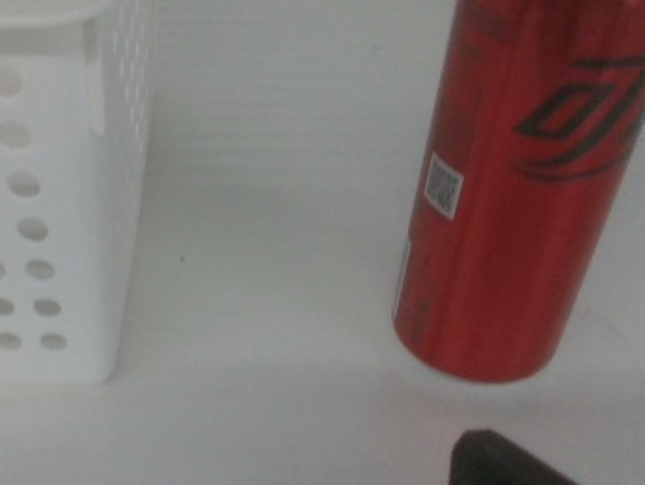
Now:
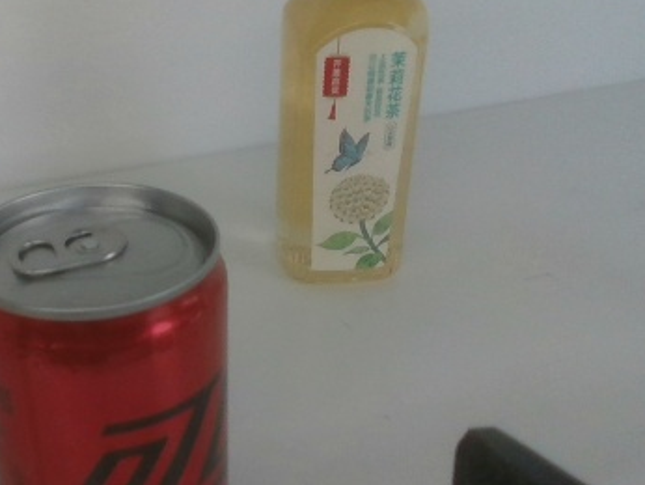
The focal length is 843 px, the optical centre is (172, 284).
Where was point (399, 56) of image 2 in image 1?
out of view
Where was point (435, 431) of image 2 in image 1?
out of view
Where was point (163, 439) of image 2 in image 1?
[611, 86]
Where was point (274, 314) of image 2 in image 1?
hidden
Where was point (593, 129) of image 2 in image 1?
out of view
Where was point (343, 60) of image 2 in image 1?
out of view
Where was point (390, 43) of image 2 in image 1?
out of view
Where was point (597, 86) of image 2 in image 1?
out of view
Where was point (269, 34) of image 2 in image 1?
out of view
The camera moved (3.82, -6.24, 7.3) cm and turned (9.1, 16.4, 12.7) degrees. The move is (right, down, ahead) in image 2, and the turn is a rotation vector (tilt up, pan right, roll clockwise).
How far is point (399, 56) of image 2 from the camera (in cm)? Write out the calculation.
In image 1: out of view, so can't triangulate
Estimated depth ≈ 36.6 cm
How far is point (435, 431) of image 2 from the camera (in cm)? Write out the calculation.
In image 1: out of view, so can't triangulate
Estimated depth ≈ 33.2 cm
